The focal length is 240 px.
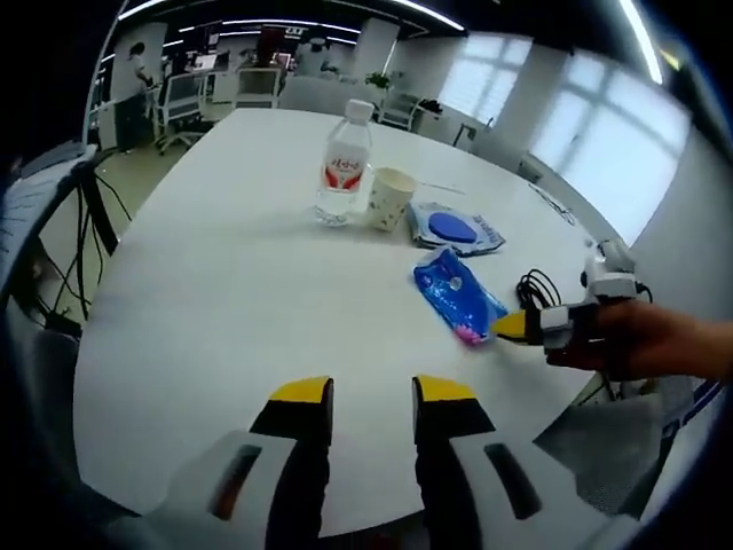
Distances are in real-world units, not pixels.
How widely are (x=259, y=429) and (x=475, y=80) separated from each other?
14.716 feet

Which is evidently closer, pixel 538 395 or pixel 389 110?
pixel 538 395

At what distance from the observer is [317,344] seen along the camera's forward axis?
0.709 ft

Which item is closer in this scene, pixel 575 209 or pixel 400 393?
pixel 400 393

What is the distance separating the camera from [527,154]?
2.218 meters

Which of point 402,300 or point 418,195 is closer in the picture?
point 402,300

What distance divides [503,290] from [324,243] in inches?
11.66

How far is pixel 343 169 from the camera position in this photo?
0.890 feet

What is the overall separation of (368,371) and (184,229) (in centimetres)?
29.3

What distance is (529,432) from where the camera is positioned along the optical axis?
197mm

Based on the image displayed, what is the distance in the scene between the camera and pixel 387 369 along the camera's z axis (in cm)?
21.9

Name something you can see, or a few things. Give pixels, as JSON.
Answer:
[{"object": "water bottle", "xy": [345, 165]}]

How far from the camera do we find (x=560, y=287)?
46.1 centimetres

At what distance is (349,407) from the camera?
0.184 m

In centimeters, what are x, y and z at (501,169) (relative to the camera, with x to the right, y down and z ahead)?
(78.4, -63.8, 123.8)

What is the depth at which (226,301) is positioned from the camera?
0.211 m

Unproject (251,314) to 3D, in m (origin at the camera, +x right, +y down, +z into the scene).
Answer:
(-0.119, 0.041, 0.213)

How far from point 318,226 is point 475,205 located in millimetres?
447
